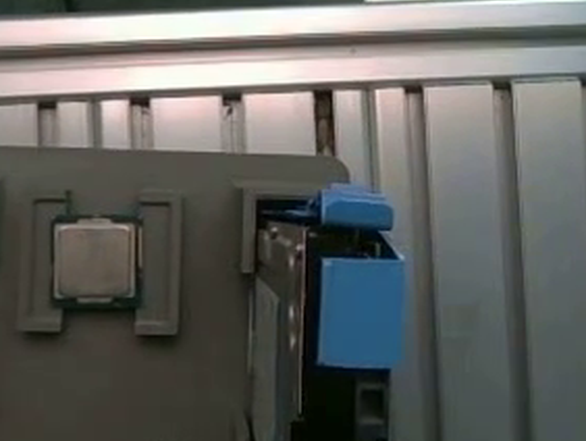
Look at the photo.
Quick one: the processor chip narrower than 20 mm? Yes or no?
no
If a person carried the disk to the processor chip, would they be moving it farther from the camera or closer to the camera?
farther
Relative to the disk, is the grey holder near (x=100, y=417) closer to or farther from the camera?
farther
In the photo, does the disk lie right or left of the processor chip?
right
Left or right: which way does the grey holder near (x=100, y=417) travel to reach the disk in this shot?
right
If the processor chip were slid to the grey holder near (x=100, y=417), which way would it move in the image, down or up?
down
